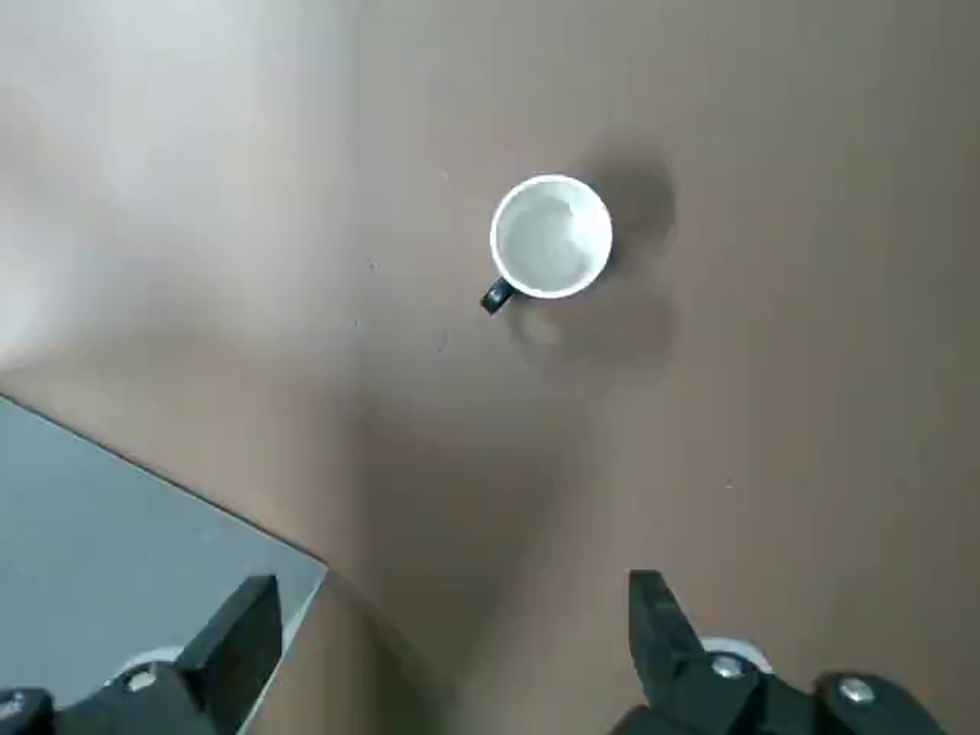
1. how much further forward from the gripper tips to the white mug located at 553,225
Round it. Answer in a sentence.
The along-axis distance from the fingertips to the white mug located at 553,225 works out to 41 centimetres.
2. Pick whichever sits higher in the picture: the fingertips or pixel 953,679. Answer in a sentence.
In the picture, the fingertips appear higher than pixel 953,679.
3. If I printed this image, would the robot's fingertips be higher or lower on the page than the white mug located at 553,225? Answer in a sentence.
In the image, the robot's fingertips appear lower than the white mug located at 553,225.
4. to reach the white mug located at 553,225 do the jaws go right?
Yep.
